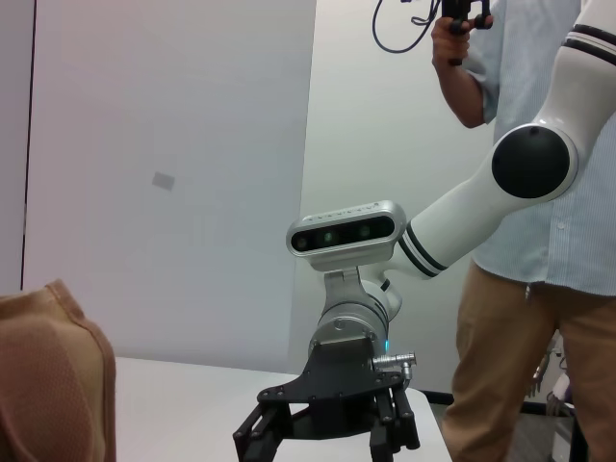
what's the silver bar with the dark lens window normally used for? Capturing images for robot vision
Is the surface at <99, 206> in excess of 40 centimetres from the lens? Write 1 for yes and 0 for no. 1
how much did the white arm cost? I can't tell the arm's price from a photo.
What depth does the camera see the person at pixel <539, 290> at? 111.0 centimetres.
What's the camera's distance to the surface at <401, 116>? 209.5 centimetres.
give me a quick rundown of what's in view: A white robot arm with a camera and black gripper is over a white table, with someone in a light blue shirt and tan pants standing behind it and a brownish-orange object at the left edge.
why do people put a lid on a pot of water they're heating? So it boils faster
